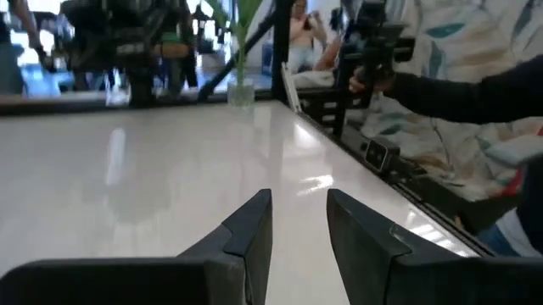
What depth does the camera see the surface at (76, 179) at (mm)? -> 395
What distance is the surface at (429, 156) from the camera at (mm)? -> 2231
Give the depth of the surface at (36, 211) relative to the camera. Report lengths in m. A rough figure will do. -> 0.33
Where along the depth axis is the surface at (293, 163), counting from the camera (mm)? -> 472
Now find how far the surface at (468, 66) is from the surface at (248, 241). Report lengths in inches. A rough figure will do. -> 92
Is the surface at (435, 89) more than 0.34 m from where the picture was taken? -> yep
